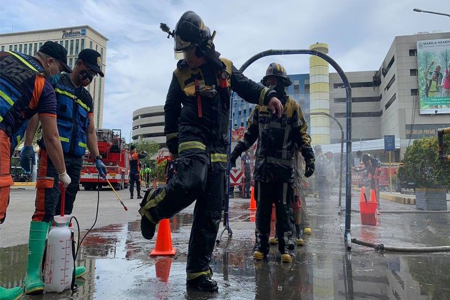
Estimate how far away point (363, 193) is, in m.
7.08
